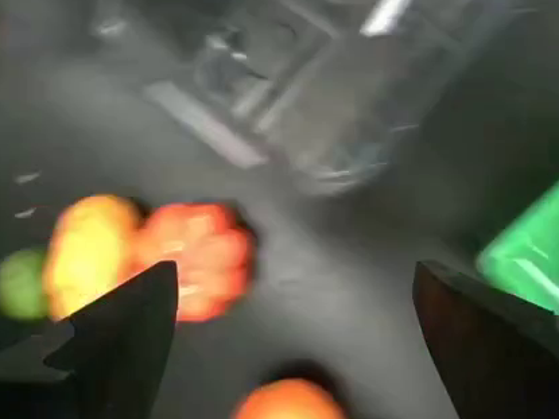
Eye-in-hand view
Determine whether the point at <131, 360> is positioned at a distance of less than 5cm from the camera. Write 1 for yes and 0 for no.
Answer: 0
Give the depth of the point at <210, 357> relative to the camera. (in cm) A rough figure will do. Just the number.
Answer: 33
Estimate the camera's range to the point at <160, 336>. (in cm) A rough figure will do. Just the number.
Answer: 9
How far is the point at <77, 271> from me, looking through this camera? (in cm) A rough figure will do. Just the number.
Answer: 29
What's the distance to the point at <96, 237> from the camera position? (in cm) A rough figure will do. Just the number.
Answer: 29
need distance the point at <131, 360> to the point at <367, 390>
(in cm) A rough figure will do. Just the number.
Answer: 27
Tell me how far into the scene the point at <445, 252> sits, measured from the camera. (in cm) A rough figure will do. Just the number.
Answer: 30
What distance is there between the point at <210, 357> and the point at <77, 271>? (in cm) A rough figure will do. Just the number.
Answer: 12
